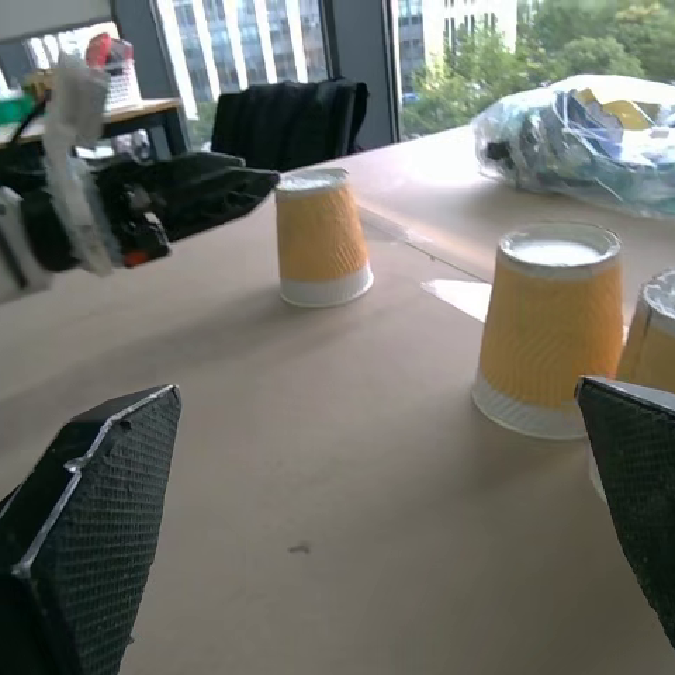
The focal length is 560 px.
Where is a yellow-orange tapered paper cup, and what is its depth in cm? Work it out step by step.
Location: (553, 331)
Edge pixels: (535, 434), (572, 224)
Size in the image = sqrt((572 - 535)**2 + (434 - 224)**2) = 213 px
Physical size ~ 10.1 cm
Depth = focal length * physical size / size in the image = 560 * 10.1 / 213 = 26.6 cm
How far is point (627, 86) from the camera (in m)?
0.51
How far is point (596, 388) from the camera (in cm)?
9.5
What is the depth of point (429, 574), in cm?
20.6
